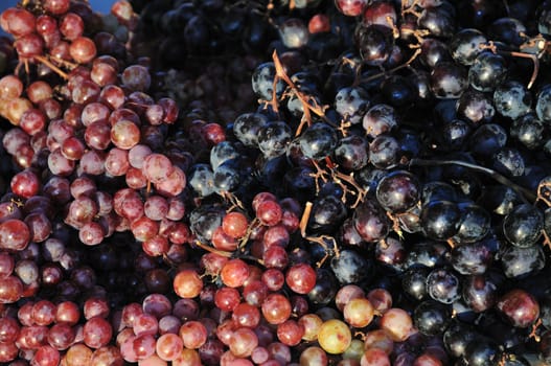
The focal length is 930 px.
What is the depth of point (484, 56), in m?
0.436
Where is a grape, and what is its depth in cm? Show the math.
Pixel: (335, 337)
Endpoints: (328, 320), (340, 352)
Size in the image = sqrt((340 - 328)^2 + (352 - 320)^2) = 34 px
Physical size ≈ 1.6 cm
Distance = focal length * physical size / size in the image = 930 * 1.6 / 34 = 43.8 cm
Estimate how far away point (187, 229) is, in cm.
45.6
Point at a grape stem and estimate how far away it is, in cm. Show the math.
Pixel: (483, 169)
Endpoints: (411, 159), (535, 196)
Size in the image = sqrt((535 - 411)^2 + (196 - 159)^2) = 129 px
Physical size ≈ 5.9 cm
Distance = focal length * physical size / size in the image = 930 * 5.9 / 129 = 42.5 cm
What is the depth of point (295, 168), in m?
0.445
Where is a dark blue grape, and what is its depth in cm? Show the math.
Pixel: (427, 254)
Endpoints: (406, 258), (448, 251)
Size in the image = sqrt((448 - 406)^2 + (258 - 251)^2) = 43 px
Physical size ≈ 1.9 cm
Distance = focal length * physical size / size in the image = 930 * 1.9 / 43 = 41.1 cm
